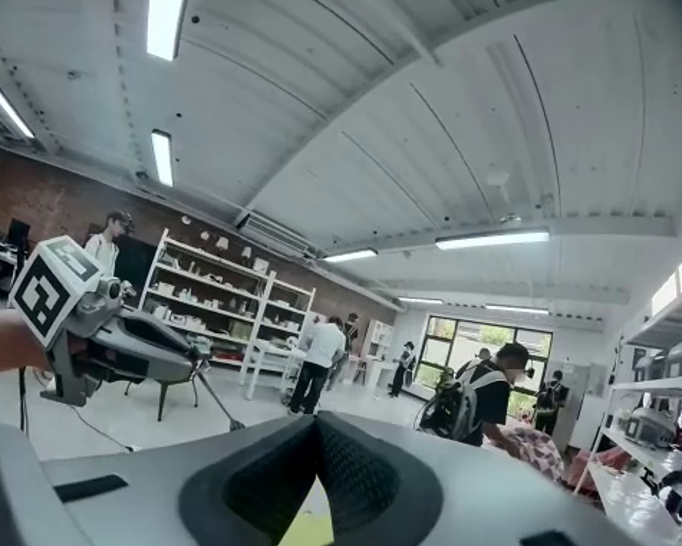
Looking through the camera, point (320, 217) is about 333.6 cm away.
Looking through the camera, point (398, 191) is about 236.3 cm away.
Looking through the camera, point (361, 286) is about 539.8 cm away.
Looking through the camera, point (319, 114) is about 164.8 cm away.
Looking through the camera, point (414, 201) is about 241.7 cm away.
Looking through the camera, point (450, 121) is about 139.9 cm away.
